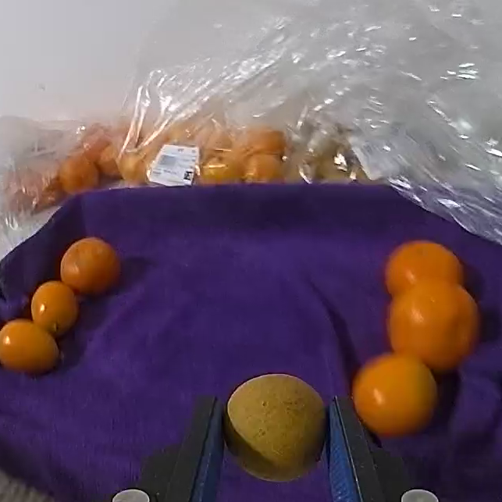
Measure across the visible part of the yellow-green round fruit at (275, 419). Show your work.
True size: about 2.6 cm
Edge pixels: (275, 374), (275, 481)
Size in the image = 481 - 374 = 107 px
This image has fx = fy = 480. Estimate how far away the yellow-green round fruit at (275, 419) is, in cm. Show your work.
Depth = focal length * true size / size in the image = 480 * 2.6 / 107 = 11.7 cm
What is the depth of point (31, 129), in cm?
42.6
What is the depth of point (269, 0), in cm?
35.2
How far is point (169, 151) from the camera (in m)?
0.407
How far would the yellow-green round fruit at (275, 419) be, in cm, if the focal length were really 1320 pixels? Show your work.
Depth = focal length * true size / size in the image = 1320 * 2.6 / 107 = 32.1 cm
